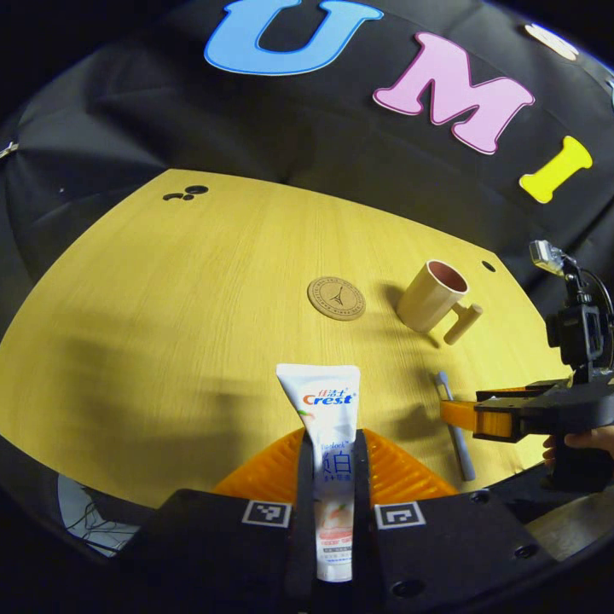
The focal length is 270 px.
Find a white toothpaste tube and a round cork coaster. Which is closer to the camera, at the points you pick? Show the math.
White toothpaste tube: at (321, 386), depth: about 11.8 cm
Round cork coaster: at (336, 299), depth: about 39.9 cm
Depths: 11.8 < 39.9
Closer to the camera: white toothpaste tube
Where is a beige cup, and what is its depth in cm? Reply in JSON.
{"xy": [435, 292], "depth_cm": 36.6}
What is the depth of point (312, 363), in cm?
30.9
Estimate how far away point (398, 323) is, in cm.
41.7
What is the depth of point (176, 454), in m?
0.179
